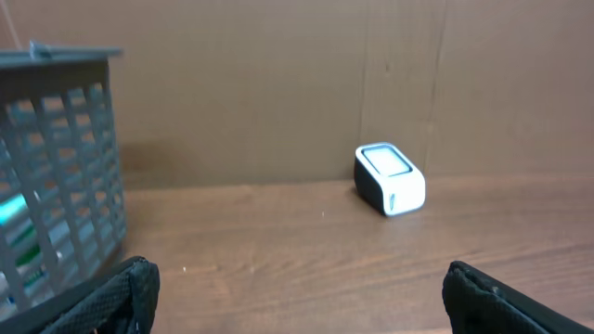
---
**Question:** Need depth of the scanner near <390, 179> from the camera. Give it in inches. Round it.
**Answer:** About 20 in

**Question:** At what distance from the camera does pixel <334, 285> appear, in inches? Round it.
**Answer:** About 15 in

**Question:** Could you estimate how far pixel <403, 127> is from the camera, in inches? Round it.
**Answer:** About 25 in

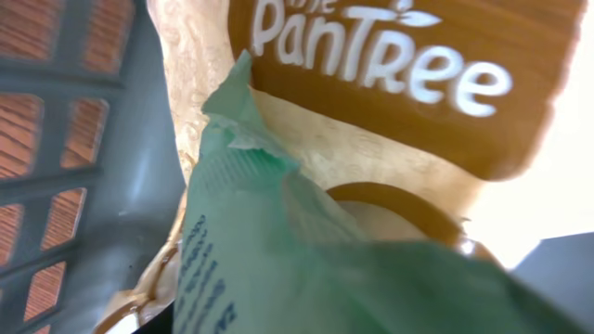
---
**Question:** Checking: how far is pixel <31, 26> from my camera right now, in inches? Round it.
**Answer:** About 3 in

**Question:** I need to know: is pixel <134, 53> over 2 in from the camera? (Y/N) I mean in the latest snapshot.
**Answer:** Y

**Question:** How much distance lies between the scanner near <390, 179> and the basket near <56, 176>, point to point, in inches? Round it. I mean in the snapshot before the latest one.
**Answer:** About 17 in

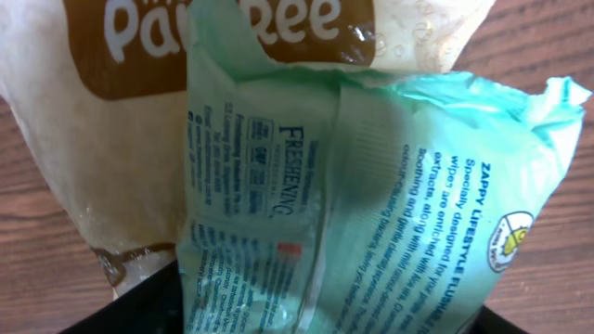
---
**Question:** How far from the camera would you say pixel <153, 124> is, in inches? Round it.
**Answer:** About 4 in

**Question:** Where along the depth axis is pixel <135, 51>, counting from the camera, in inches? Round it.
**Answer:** About 3 in

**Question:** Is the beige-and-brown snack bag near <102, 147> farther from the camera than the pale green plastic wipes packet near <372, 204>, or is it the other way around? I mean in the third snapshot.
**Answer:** The beige-and-brown snack bag

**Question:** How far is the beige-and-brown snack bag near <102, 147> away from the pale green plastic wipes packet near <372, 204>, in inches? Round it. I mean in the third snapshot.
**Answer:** About 4 in

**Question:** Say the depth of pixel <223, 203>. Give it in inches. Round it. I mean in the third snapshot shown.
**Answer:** About 3 in

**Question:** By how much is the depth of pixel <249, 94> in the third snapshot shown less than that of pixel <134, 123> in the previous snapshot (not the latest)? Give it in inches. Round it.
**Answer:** 2 in

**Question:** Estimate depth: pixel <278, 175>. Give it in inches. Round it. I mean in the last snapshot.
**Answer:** About 3 in

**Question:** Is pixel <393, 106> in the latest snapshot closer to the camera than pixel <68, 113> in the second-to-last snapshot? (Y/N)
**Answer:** Y

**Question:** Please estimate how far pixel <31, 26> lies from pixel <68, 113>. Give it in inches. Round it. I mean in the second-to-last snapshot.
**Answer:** About 1 in

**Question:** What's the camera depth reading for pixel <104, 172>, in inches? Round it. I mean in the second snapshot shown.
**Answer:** About 5 in

